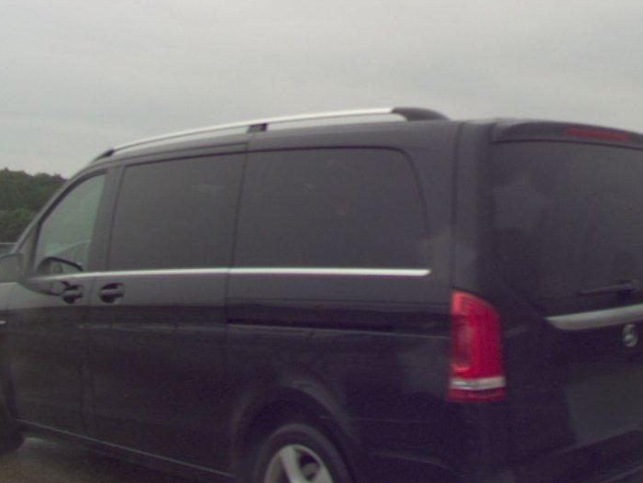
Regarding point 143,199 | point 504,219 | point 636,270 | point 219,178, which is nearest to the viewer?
point 636,270

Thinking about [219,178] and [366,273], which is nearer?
[366,273]

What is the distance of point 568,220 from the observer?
2.71m

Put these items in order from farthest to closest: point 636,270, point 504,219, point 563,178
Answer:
point 504,219, point 563,178, point 636,270

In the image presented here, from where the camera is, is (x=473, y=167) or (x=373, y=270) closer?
(x=473, y=167)

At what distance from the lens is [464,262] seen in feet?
9.78

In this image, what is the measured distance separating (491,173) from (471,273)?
338 millimetres

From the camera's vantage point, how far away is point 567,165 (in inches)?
110

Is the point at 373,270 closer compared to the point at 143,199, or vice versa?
the point at 373,270

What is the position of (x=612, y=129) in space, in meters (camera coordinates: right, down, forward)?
(0.90, -0.34, 2.75)

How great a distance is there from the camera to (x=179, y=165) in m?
4.44

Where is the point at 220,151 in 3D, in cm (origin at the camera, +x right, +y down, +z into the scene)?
(-46, -41, 434)

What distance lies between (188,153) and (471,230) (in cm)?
196

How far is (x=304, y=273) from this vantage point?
3609mm

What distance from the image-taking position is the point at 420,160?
3.37 metres

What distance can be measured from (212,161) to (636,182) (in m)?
2.33

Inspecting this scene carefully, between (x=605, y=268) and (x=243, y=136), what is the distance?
6.57ft

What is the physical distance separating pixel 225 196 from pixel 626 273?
2.00 metres

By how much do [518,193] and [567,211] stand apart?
0.31 meters

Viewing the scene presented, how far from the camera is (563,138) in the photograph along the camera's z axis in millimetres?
2817

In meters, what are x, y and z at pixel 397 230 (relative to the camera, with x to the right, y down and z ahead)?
(0.28, -0.04, 3.25)

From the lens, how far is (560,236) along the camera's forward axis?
8.97ft

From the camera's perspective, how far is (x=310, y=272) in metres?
3.58
